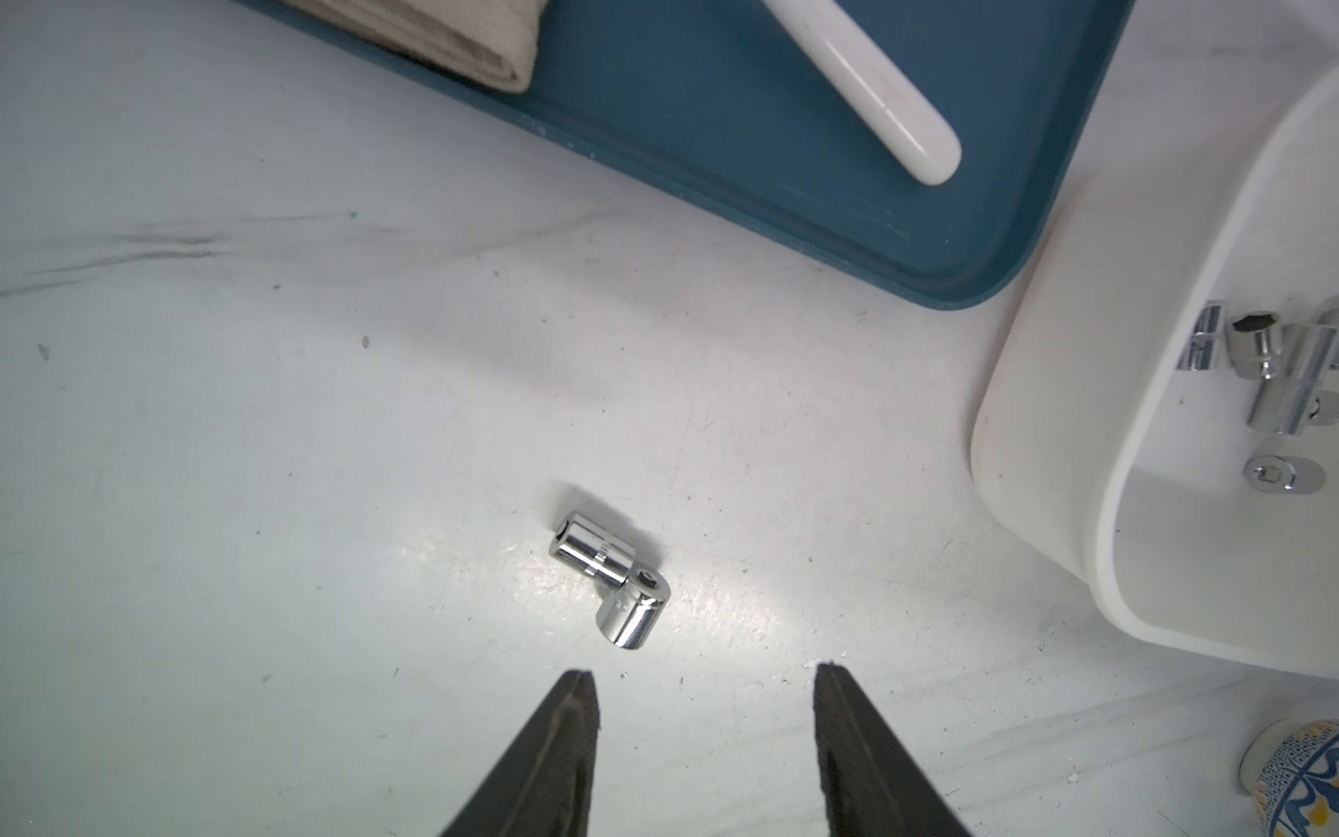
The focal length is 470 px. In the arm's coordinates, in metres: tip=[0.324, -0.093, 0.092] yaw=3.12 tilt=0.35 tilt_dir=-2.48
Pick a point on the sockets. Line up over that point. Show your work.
Sockets: pixel (612, 582)
Spot straight below the gripper: (627, 514)
Gap right in the image ≈ -0.009 m
Gap up in the image ≈ -0.016 m
Image right, in the arm's axes = (cos(yaw), sin(yaw)) = (cos(3.12), sin(3.12)) = (-1.000, 0.022)
Image up, in the arm's axes = (-sin(yaw), cos(yaw)) = (-0.022, -1.000)
Move = gap right × image right + gap up × image up = -0.009 × (-1.000, 0.022) + (-0.016) × (-0.022, -1.000) = (0.009, 0.016) m
Goal = tip + move = (0.324, -0.093) + (0.009, 0.016) = (0.333, -0.077) m
Distance to move = √(0.009² + 0.016²) = 0.018 m
Lined up already (within 0.02 m)? 0.018 < 0.02, so yes
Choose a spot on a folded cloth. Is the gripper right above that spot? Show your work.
Folded cloth: pixel (449, 44)
Spot straight below the gripper: (627, 514)
Gap right in the image ≈ -0.041 m
Gap up in the image ≈ 0.123 m
Image right, in the arm's axes = (cos(yaw), sin(yaw)) = (cos(3.12), sin(3.12)) = (-1.000, 0.022)
Image up, in the arm's axes = (-sin(yaw), cos(yaw)) = (-0.022, -1.000)
Move = gap right × image right + gap up × image up = -0.041 × (-1.000, 0.022) + 0.123 × (-0.022, -1.000) = (0.038, -0.124) m
Goal = tip + move = (0.324, -0.093) + (0.038, -0.124) = (0.362, -0.217) m
Distance to move = √(0.038² + (-0.124)²) = 0.130 m
Lined up (within 0.02 m)? 0.130 ≥ 0.02, so no
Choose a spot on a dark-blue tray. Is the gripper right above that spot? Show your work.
Dark-blue tray: pixel (724, 130)
Spot straight below the gripper: (627, 514)
Gap right in the image ≈ 0.032 m
Gap up in the image ≈ 0.115 m
Image right, in the arm's axes = (cos(yaw), sin(yaw)) = (cos(3.12), sin(3.12)) = (-1.000, 0.022)
Image up, in the arm's axes = (-sin(yaw), cos(yaw)) = (-0.022, -1.000)
Move = gap right × image right + gap up × image up = 0.032 × (-1.000, 0.022) + 0.115 × (-0.022, -1.000) = (-0.035, -0.114) m
Goal = tip + move = (0.324, -0.093) + (-0.035, -0.114) = (0.289, -0.207) m
Distance to move = √((-0.035)² + (-0.114)²) = 0.119 m
Lined up (within 0.02 m)? 0.119 ≥ 0.02, so no
